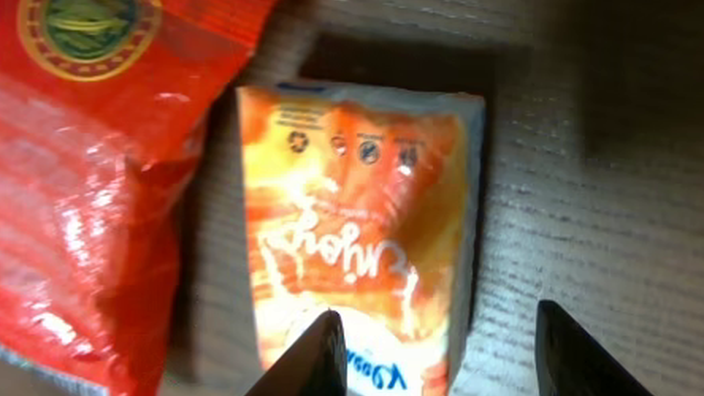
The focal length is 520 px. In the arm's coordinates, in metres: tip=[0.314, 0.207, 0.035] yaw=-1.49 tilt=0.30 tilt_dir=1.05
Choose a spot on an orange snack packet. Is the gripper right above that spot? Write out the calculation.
Orange snack packet: pixel (360, 154)
Going straight down, the gripper lands at: (447, 304)
Gap right in the image: about -0.017 m
Gap up in the image: about 0.033 m
Image right, in the arm's axes = (cos(yaw), sin(yaw)) = (cos(-1.49), sin(-1.49)) = (0.081, -0.997)
Image up, in the arm's axes = (-sin(yaw), cos(yaw)) = (0.997, 0.081)
Move = gap right * image right + gap up * image up = -0.017 * (0.081, -0.997) + 0.033 * (0.997, 0.081) = (0.032, 0.020) m
New position = tip + move = (0.314, 0.207) + (0.032, 0.020) = (0.346, 0.227) m
Distance to move = sqrt(0.032^2 + 0.020^2) = 0.038 m
Lined up (within 0.02 m)? 0.038 >= 0.02, so no
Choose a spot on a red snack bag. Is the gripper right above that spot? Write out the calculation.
Red snack bag: pixel (107, 15)
Going straight down, the gripper lands at: (447, 304)
Gap right in the image: about -0.077 m
Gap up in the image: about 0.059 m
Image right, in the arm's axes = (cos(yaw), sin(yaw)) = (cos(-1.49), sin(-1.49)) = (0.081, -0.997)
Image up, in the arm's axes = (-sin(yaw), cos(yaw)) = (0.997, 0.081)
Move = gap right * image right + gap up * image up = -0.077 * (0.081, -0.997) + 0.059 * (0.997, 0.081) = (0.053, 0.082) m
New position = tip + move = (0.314, 0.207) + (0.053, 0.082) = (0.367, 0.289) m
Distance to move = sqrt(0.053^2 + 0.082^2) = 0.098 m
Lined up (within 0.02 m)? 0.098 >= 0.02, so no
